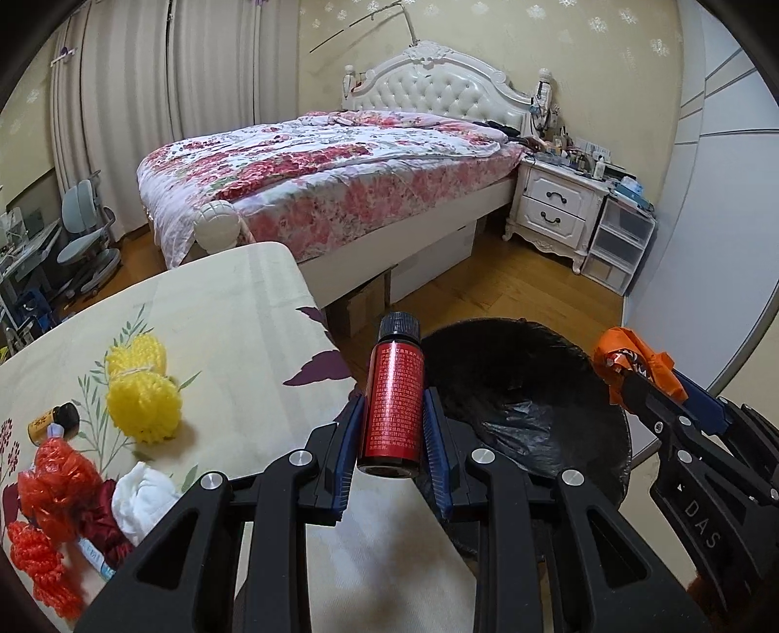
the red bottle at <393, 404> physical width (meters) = 0.021
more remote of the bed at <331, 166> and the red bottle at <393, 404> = bed
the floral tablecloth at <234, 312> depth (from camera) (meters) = 0.241
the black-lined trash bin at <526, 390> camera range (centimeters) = 37.1
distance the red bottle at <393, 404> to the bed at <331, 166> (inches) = 28.9
